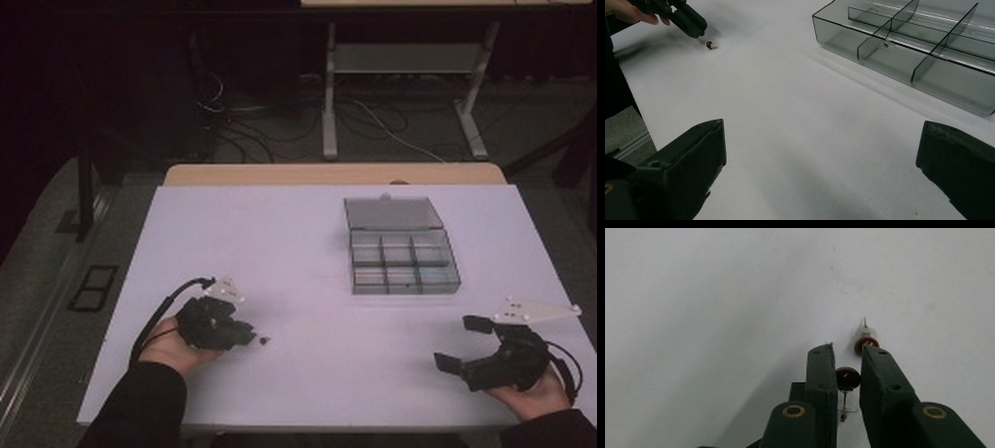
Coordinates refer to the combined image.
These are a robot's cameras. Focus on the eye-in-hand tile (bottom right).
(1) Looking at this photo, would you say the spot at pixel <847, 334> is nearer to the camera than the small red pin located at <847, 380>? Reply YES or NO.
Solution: NO
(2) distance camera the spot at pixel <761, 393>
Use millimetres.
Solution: 130
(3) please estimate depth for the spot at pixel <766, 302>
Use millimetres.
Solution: 145
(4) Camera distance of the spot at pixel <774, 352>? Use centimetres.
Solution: 13.6
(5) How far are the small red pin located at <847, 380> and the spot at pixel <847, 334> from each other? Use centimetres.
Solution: 4.5
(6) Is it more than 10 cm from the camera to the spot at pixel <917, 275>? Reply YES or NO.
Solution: YES
